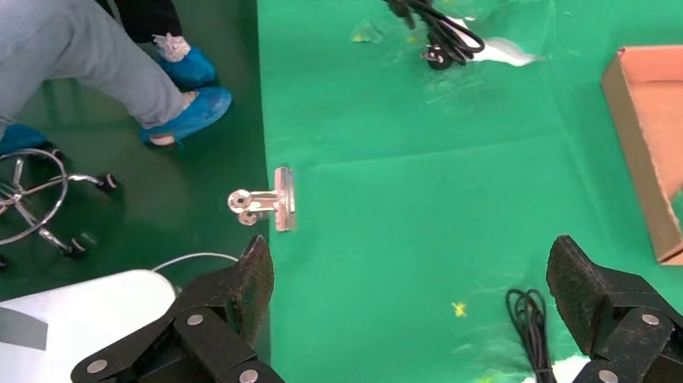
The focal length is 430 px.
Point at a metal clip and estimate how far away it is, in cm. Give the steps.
Position in the image: (251, 205)
Endpoints: (228, 199), (294, 199)
Size in the image = 294 - 228 = 66 px
Physical size ≈ 6.6 cm
Depth = focal length * physical size / size in the image = 430 * 6.6 / 66 = 43.0 cm
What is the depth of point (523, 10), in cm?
53.9
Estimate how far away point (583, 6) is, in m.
0.580
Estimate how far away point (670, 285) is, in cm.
40.8
